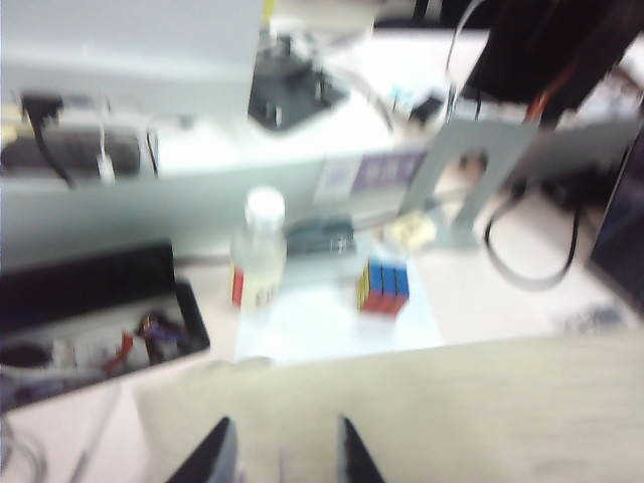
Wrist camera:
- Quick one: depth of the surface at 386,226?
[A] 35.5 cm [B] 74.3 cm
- [B] 74.3 cm
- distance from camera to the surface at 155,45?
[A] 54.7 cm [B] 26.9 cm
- [A] 54.7 cm
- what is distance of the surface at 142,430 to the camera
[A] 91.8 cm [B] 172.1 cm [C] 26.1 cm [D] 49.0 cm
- [D] 49.0 cm
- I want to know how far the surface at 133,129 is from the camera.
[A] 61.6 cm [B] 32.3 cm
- [A] 61.6 cm
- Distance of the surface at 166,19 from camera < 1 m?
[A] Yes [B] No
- [A] Yes
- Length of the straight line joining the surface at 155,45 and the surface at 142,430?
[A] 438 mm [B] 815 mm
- [A] 438 mm
